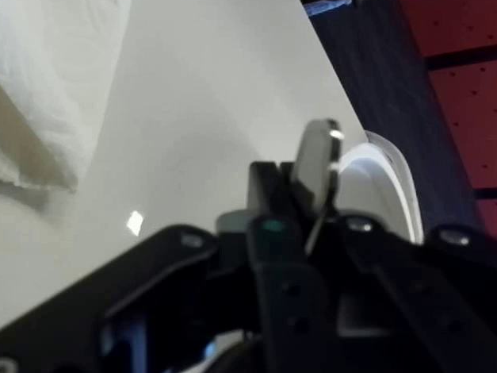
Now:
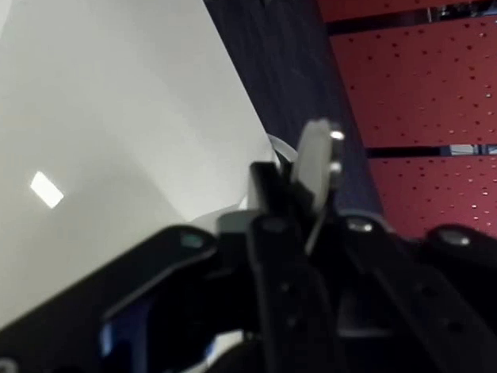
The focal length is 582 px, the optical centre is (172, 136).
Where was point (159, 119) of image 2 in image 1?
[260, 96]
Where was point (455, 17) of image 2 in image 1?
out of view
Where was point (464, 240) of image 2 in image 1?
on the gripper
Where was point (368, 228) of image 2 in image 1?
on the gripper
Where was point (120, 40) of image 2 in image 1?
[224, 22]
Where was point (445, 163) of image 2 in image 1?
out of view
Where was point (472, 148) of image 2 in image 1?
out of view
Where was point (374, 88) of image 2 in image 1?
[480, 124]
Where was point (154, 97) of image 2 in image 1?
[256, 76]
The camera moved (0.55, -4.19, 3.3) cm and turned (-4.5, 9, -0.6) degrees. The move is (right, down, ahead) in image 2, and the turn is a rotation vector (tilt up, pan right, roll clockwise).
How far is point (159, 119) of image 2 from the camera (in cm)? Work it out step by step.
In image 1: (260, 96)
Lens distortion: small
Without the rotation = (260, 96) rotated by (4.5, -9, 0.6) degrees = (169, 51)
Disparity in y = 51 − 119 = -68 px
Pixels from centre = 51 − 136 = -85 px
Depth = (focal length × move down − pixels from centre × move ahead) / disparity = (582 × (-4.19) − (-85) × 3.3) / (-68) = (-2438.58 − (-280.5)) / (-68) = -2158.08 / (-68) = 31.7 cm
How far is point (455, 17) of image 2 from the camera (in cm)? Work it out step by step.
In image 1: out of view, so can't triangulate
Estimated depth ≈ 364.4 cm
